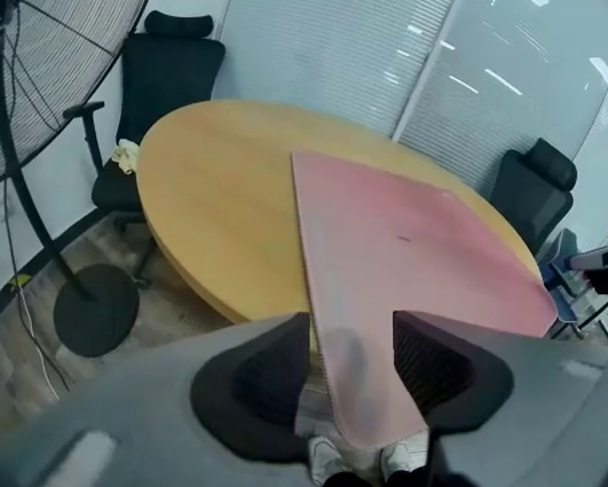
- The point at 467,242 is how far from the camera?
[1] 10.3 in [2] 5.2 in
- [1]
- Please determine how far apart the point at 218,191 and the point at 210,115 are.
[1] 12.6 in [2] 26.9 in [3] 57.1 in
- [1]
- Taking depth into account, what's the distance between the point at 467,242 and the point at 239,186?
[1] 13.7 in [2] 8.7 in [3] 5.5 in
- [1]
